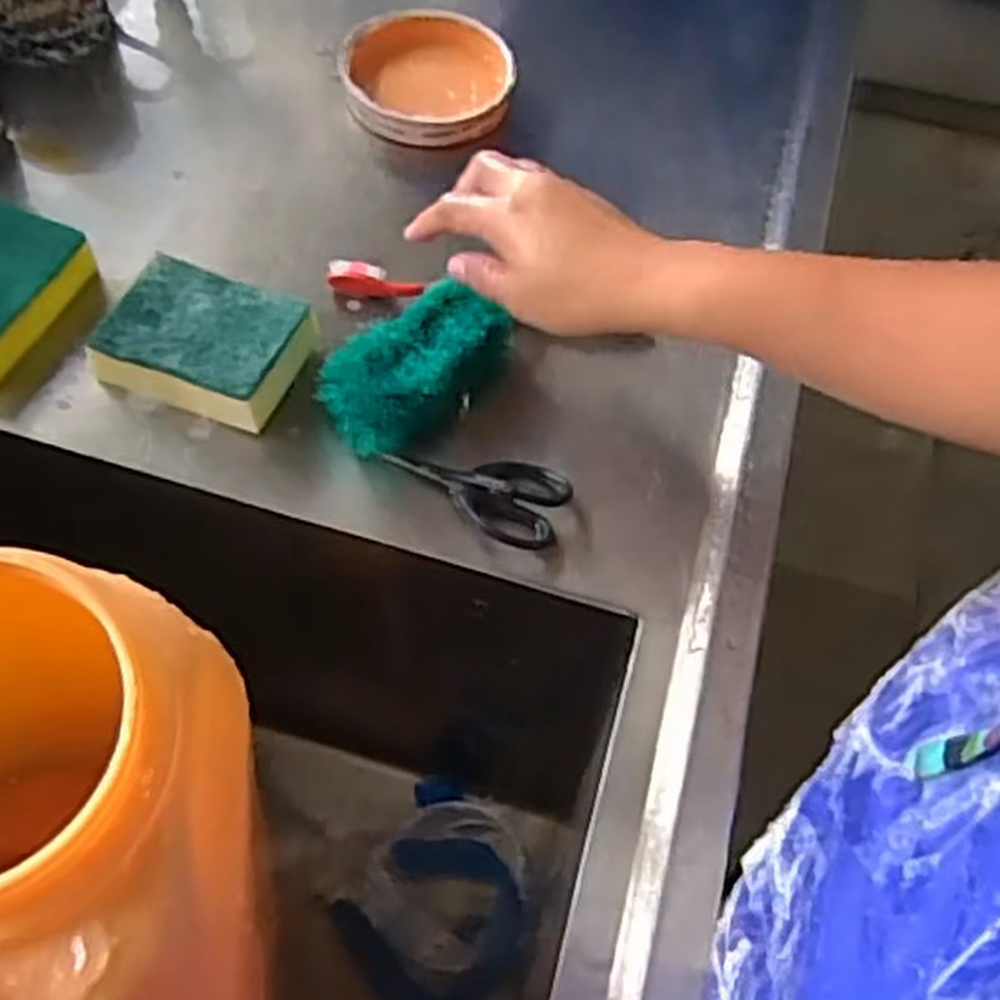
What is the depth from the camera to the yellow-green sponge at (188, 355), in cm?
56.8
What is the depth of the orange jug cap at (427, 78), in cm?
70.9
